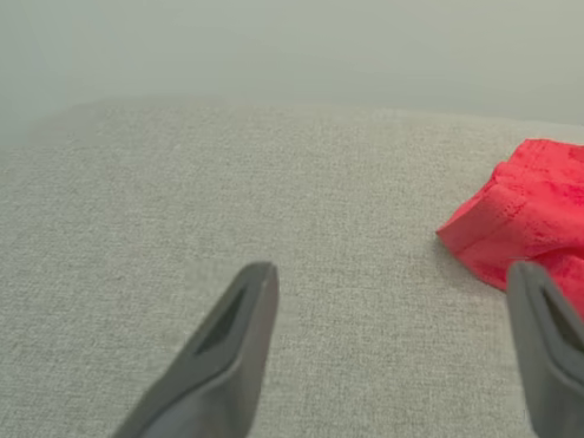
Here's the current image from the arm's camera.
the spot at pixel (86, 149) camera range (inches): 17.6
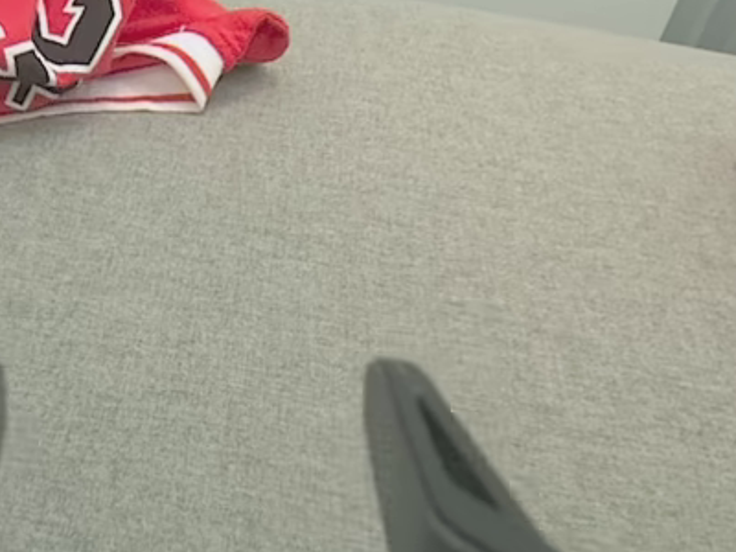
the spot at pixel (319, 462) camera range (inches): 9.2
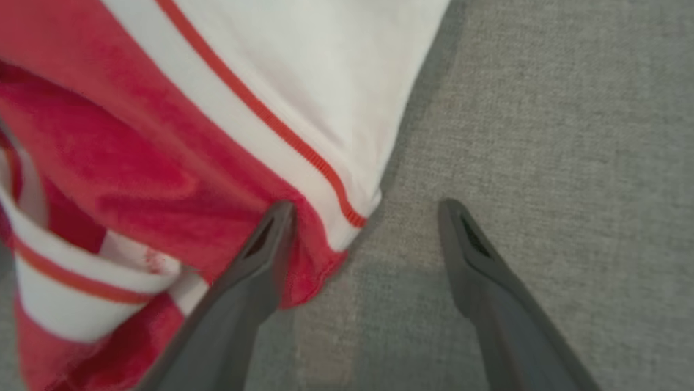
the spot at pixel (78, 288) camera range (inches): 2.9
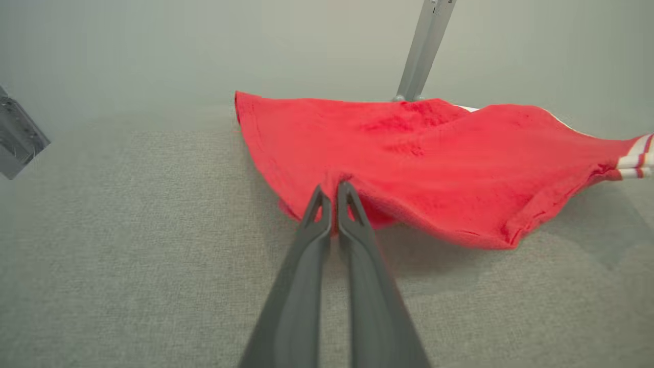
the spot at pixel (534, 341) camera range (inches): 6.7
